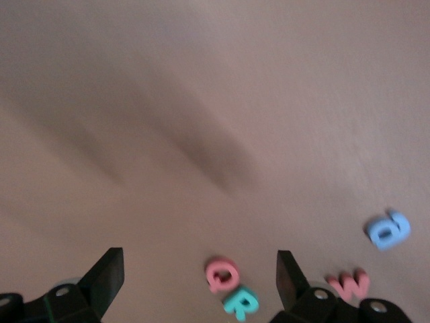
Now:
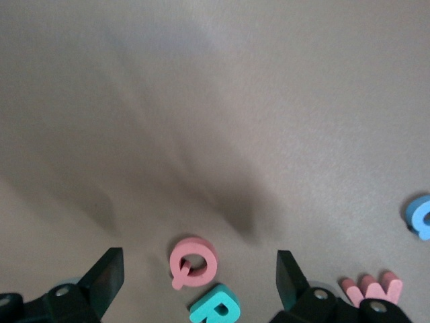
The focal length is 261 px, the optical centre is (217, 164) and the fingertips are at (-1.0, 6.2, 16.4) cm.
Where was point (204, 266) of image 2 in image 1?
[230, 277]
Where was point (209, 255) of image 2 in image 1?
[232, 269]
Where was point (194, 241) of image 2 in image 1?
[221, 260]
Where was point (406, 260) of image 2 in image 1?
[371, 263]
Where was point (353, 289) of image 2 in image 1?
[336, 284]
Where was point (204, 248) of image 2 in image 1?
[228, 265]
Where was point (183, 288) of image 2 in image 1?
[218, 291]
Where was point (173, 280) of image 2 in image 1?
[210, 287]
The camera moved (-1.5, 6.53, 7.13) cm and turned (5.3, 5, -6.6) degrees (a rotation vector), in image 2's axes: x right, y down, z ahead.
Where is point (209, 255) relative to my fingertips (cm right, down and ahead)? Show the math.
Same point in image 1: (232, 269)
Lens distortion: small
Without the rotation = (232, 269) rotated by (-5.3, -5, 6.6) degrees = (195, 298)
Shift in y = 298 - 255 = 43 px
Pixels from centre = 298 - 164 = 134 px
Depth = (focal length · move down - pixels from centre · move ahead) / shift = (261 · 6.53 - 134 · 7.13) / 43 = (1704.33 - 955.42) / 43 = 748.91 / 43 = 17.4 cm
Right of the camera = (x - centre x) · depth / focal length = (209 - 217) · 17.4 / 261 = -0.5 cm
Down from the camera = (y - centre y) · depth / focal length = (255 - 164) · 17.4 / 261 = 6.1 cm
From the fingertips = (right, down, depth) - fingertips = (-0.5, 6.1, 17.4) - (-1.0, 6.2, 16.4) = (0.5, -0.1, 1.0) cm
Is that point where the fingertips would close? maybe
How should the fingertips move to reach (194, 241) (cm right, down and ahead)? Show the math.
Same point in image 1: (221, 260)
Lens distortion: small
Without the rotation = (221, 260) rotated by (-5.3, -5, 6.6) degrees = (185, 287)
Shift in y = 287 - 241 = 46 px
Pixels from centre = 287 - 164 = 123 px
Depth = (focal length · move down - pixels from centre · move ahead) / shift = (261 · 6.53 - 123 · 7.13) / 46 = (1704.33 - 876.99) / 46 = 827.34 / 46 = 18.0 cm
Right of the camera = (x - centre x) · depth / focal length = (194 - 217) · 18.0 / 261 = -1.6 cm
Down from the camera = (y - centre y) · depth / focal length = (241 - 164) · 18.0 / 261 = 5.3 cm
From the fingertips = (right, down, depth) - fingertips = (-1.6, 5.3, 18.0) - (-1.0, 6.2, 16.4) = (-0.6, -0.9, 1.6) cm
Is that point where the fingertips would close? no
